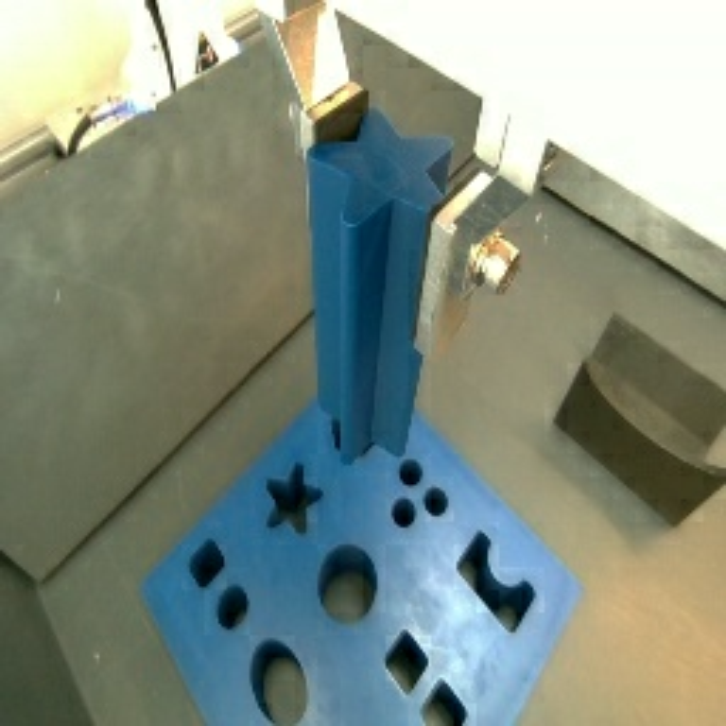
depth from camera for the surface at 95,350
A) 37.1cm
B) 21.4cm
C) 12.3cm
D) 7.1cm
A)
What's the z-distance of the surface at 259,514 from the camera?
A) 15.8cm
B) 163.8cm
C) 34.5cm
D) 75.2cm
C)
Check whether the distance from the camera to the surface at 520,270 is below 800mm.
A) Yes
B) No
A)
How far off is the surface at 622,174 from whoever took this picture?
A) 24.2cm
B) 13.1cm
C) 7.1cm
C)
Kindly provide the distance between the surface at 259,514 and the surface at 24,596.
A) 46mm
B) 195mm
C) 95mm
B)
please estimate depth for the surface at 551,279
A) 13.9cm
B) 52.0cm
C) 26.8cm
B)
